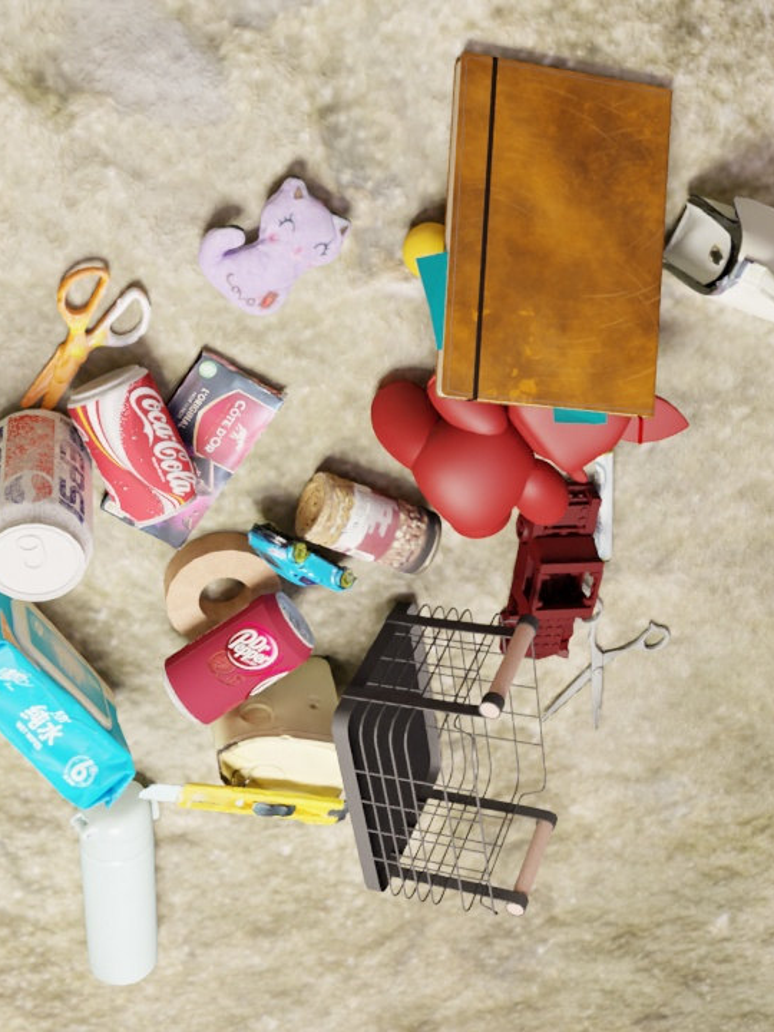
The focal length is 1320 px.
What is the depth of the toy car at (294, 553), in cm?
104.4
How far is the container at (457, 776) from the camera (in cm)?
109.6
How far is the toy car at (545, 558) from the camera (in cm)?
111.4
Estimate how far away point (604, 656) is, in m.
1.194
